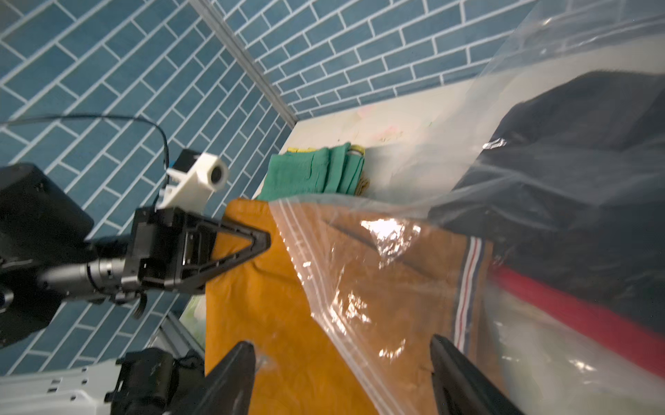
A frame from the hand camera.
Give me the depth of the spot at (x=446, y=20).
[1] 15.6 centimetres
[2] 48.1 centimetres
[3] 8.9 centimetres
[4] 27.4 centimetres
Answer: 2
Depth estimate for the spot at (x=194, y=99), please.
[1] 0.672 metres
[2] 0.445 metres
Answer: 1
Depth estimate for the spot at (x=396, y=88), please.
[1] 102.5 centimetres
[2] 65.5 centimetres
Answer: 2
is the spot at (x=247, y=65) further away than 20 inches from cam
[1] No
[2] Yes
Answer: 2
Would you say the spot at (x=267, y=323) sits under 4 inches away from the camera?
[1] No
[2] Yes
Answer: 1
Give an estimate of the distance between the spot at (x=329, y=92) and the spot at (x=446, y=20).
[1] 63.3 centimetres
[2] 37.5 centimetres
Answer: 2
